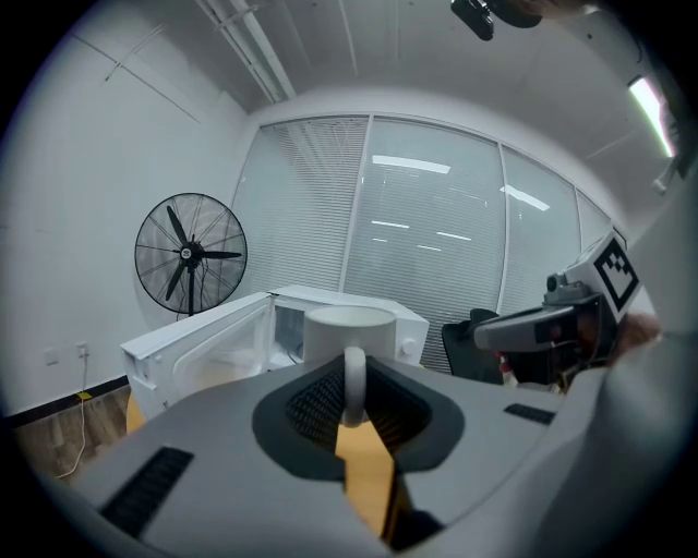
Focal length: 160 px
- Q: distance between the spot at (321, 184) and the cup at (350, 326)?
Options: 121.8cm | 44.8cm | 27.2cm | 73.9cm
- 121.8cm
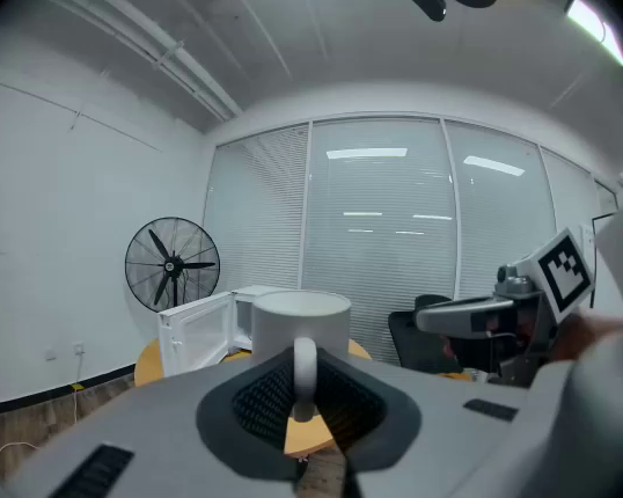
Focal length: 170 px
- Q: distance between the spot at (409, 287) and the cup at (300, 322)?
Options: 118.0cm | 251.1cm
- 118.0cm
